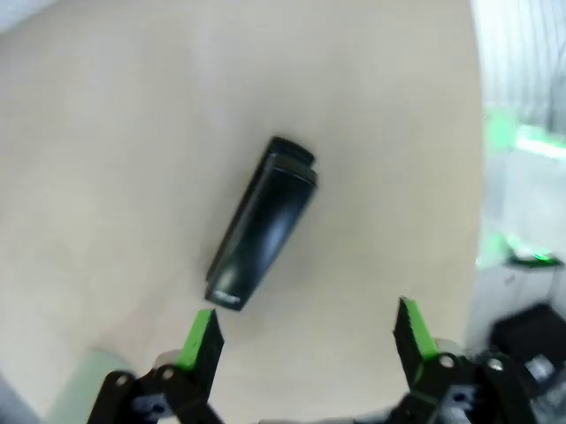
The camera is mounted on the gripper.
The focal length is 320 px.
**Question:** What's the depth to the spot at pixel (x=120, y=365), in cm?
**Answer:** about 26.4 centimetres

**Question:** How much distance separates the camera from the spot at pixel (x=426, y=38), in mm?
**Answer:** about 190 millimetres

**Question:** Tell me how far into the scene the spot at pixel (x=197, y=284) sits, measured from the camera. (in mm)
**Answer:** about 245 millimetres

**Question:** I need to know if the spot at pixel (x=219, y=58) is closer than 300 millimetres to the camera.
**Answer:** yes

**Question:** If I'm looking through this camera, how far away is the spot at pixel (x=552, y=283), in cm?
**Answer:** about 118.1 centimetres

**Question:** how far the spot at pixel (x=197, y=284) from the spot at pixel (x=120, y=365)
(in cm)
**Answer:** about 13.1 centimetres

